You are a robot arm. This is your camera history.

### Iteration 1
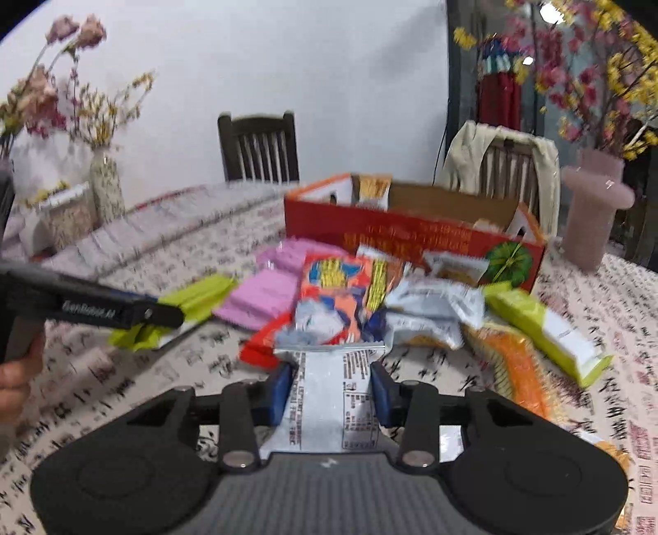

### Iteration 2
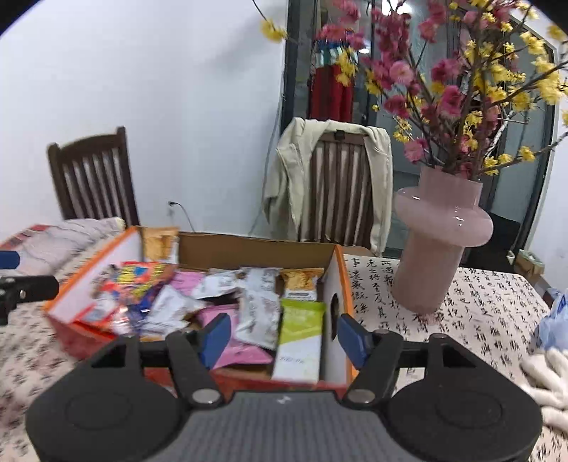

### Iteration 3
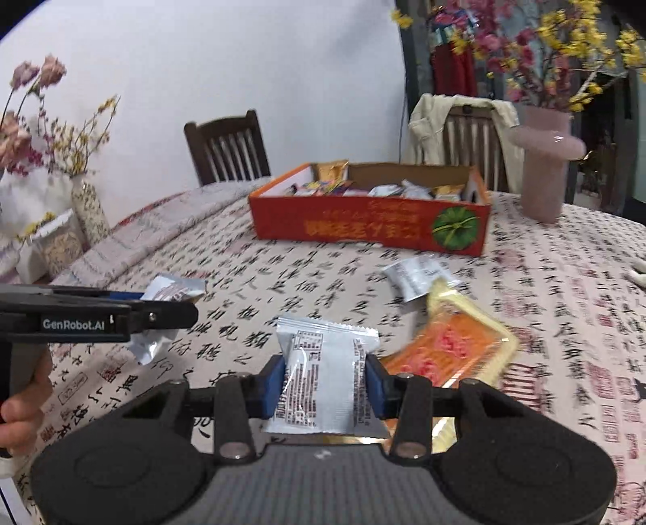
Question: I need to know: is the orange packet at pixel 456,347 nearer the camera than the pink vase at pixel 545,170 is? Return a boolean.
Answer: true

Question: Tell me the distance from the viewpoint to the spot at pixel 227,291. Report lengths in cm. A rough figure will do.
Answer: 33 centimetres

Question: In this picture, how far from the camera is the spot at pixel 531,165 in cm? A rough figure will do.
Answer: 38 centimetres

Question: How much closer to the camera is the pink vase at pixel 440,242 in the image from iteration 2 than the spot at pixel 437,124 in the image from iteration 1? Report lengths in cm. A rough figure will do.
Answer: 124 centimetres

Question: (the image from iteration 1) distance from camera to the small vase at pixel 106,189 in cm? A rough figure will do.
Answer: 48 centimetres

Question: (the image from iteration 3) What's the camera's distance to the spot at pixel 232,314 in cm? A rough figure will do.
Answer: 29 centimetres

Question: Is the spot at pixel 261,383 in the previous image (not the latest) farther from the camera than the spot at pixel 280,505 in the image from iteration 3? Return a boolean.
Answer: true

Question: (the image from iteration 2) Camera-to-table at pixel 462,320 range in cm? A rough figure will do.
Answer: 32 centimetres

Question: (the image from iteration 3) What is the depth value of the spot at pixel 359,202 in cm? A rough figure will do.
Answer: 35 centimetres

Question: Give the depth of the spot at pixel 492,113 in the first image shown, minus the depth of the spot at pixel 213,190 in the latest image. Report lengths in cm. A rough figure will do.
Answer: 32 centimetres

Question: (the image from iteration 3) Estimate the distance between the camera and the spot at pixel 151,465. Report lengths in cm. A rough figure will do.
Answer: 4 centimetres

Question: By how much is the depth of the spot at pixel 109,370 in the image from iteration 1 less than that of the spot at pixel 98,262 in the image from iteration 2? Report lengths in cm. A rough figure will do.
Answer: 9 centimetres

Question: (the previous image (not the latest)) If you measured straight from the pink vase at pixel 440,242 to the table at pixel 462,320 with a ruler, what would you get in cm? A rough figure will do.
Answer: 15 centimetres

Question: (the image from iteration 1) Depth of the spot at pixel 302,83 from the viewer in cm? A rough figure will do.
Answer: 114 centimetres

